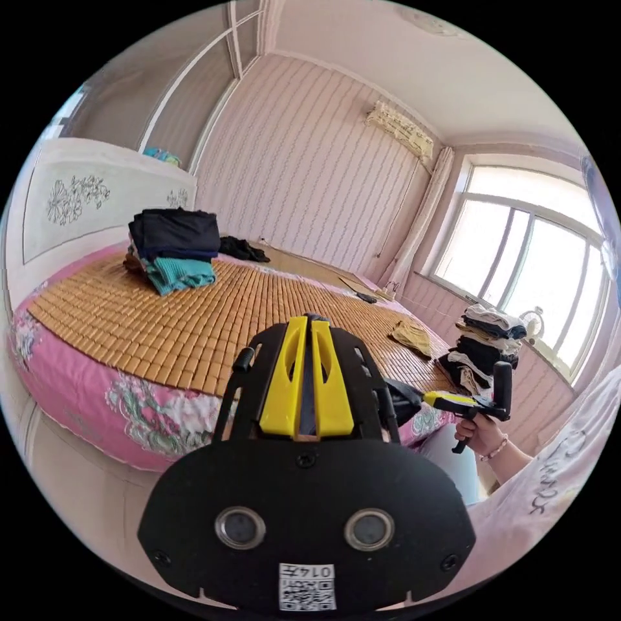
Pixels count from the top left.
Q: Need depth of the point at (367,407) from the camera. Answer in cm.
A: Approx. 6.6 cm
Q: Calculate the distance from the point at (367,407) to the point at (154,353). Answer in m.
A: Approx. 0.406 m
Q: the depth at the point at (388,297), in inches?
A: Approx. 63.7 in
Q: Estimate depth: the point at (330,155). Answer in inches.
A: Approx. 59.2 in
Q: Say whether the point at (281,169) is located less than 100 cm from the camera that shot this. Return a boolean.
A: False
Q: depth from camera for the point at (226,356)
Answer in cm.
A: Approx. 36.7 cm
